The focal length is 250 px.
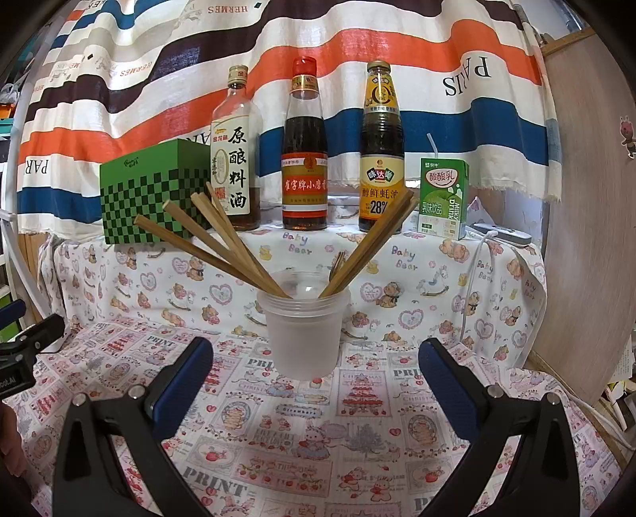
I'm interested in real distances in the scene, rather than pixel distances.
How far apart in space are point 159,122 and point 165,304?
1.026ft

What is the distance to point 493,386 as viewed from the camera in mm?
62

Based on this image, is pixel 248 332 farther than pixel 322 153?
Yes

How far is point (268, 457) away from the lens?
0.488 feet

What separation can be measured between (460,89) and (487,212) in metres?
0.218

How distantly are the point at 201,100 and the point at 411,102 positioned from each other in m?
0.343

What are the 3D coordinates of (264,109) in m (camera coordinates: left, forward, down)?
(0.074, 0.291, -0.228)

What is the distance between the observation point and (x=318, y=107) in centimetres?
27.7

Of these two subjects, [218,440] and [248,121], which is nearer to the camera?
[218,440]

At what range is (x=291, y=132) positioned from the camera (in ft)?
0.929

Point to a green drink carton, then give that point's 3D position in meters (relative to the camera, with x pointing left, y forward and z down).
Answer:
(443, 197), at (-0.169, 0.282, -0.094)

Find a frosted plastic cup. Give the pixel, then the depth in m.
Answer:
[304,326], 0.219 m

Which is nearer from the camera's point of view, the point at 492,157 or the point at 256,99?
the point at 492,157

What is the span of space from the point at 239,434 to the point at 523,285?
42.5cm

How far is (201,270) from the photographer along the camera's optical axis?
0.307 m

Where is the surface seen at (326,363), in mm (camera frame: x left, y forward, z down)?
(-11, 246, 101)

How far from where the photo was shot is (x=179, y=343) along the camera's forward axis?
11.66 inches

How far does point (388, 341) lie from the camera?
321mm

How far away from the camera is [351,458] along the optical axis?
15.0cm

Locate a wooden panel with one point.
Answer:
[588, 199]
